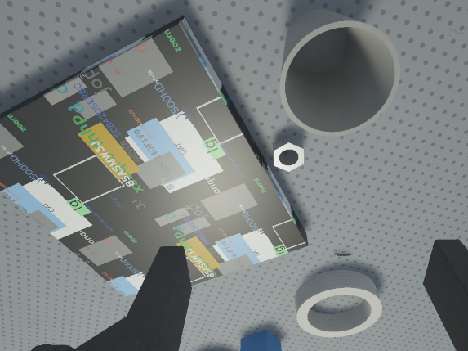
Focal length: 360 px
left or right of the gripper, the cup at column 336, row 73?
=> right
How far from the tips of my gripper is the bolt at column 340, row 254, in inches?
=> 12.2in
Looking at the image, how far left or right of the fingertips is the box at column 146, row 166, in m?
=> left by 0.108m
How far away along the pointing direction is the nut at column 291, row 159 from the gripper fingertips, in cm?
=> 20.3cm
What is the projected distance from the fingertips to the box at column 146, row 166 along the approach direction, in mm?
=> 183mm
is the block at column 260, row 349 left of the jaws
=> yes
